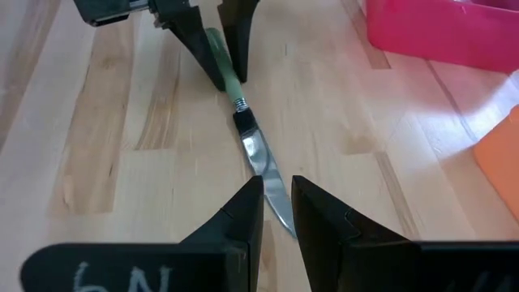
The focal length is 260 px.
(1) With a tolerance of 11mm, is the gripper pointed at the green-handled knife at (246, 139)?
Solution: nope
